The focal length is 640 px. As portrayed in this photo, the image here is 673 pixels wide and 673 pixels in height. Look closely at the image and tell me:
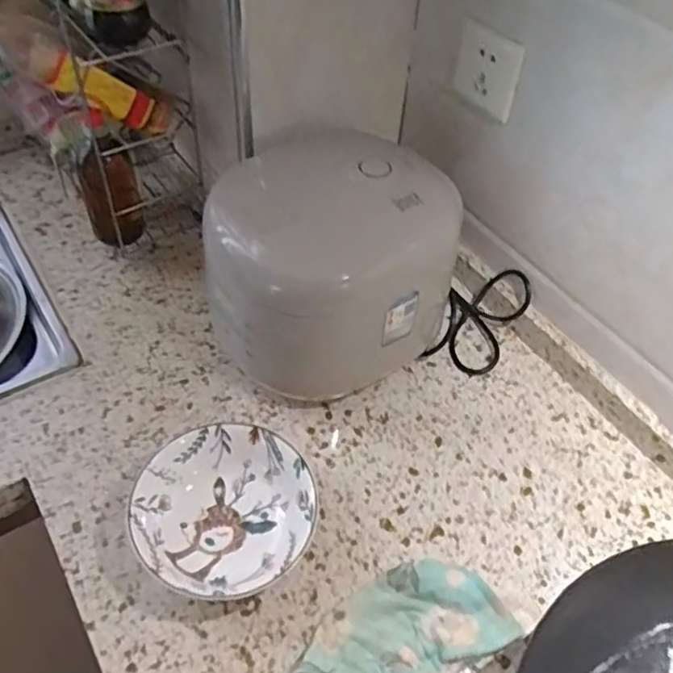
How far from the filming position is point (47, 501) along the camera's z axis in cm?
63.7

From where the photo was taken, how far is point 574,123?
0.645 meters

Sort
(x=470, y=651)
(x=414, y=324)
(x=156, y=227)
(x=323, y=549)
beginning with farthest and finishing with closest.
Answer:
(x=156, y=227) > (x=414, y=324) > (x=323, y=549) > (x=470, y=651)

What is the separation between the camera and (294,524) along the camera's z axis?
1.967 ft

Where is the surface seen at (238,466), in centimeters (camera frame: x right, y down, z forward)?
(-10.1, 13.4, 65.7)

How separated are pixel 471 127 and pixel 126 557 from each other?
601 millimetres

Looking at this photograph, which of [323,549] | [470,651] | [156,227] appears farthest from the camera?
[156,227]

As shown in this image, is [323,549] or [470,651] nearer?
[470,651]

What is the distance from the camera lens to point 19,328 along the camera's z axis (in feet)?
2.579

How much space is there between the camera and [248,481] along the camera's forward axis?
0.656 m

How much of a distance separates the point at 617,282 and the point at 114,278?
24.18 inches

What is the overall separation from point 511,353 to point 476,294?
94mm

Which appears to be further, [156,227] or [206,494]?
[156,227]

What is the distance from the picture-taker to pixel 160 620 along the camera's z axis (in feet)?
1.878

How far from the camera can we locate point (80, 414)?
70.4 centimetres

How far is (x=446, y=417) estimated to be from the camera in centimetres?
73.0

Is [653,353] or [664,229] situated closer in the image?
[664,229]

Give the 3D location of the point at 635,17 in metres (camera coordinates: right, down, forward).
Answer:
(0.264, -0.282, 0.564)

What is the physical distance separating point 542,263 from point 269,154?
34.2 cm

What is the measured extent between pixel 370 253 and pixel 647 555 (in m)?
0.348

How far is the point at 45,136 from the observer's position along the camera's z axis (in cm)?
96.1

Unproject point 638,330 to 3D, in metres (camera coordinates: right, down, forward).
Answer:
(0.316, -0.006, 0.666)

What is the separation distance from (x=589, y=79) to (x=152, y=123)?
49.5 centimetres
